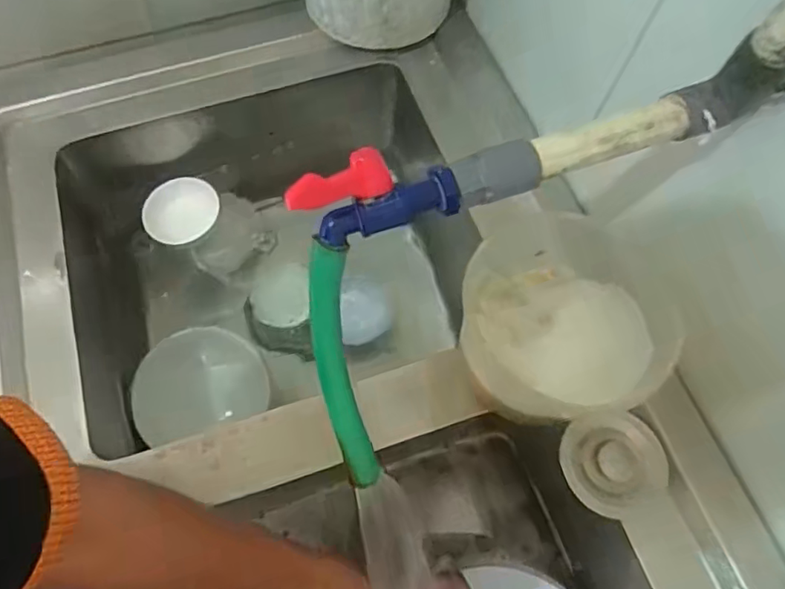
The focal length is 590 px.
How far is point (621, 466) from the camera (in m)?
0.474
